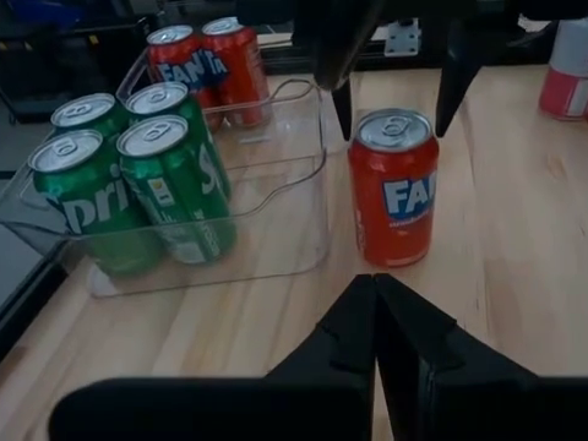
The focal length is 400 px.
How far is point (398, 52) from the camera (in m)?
0.616
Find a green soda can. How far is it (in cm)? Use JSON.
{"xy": [164, 98], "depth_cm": 34.9}
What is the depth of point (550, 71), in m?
0.456
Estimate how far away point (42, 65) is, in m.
2.386
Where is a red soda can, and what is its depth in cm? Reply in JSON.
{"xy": [393, 152], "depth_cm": 26.2}
